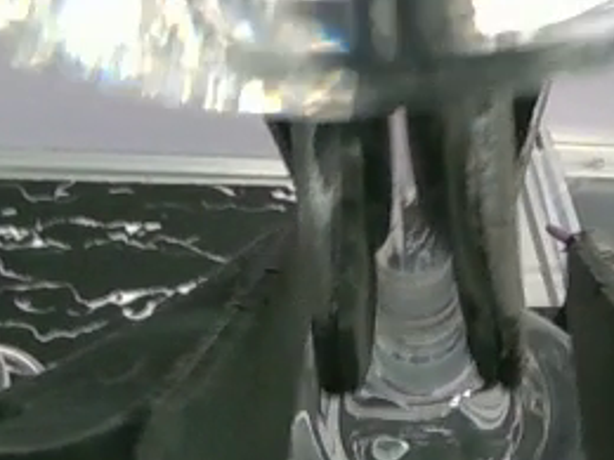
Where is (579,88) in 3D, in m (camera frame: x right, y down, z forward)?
(0.263, -0.136, 0.857)

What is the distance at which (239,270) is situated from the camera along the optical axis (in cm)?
12.3

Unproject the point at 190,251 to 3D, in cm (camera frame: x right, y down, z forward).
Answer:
(-9.0, 1.5, 76.3)

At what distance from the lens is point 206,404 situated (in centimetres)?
8.9

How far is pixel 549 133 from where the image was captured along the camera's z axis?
0.89m

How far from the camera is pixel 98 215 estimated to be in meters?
0.78

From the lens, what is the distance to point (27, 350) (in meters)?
0.69

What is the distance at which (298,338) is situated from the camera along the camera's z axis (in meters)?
0.14

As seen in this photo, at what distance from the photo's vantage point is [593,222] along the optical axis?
0.83 meters

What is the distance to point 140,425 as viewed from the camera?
0.247 ft

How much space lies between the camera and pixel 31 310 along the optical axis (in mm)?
716
